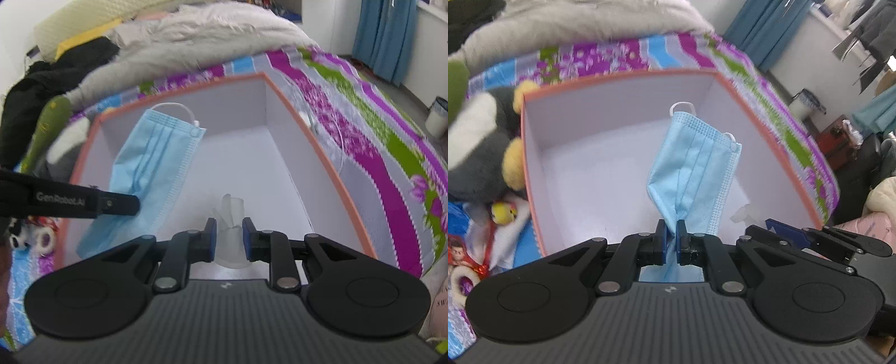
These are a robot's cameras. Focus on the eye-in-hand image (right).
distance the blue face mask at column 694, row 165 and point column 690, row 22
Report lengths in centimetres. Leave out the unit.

68.2

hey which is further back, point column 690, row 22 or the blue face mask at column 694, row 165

point column 690, row 22

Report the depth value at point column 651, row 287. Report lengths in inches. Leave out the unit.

2.4

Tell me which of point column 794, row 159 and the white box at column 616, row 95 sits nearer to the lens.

white box at column 616, row 95

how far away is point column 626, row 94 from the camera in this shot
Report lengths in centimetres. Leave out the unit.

27.5

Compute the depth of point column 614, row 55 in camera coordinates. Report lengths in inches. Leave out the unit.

16.1

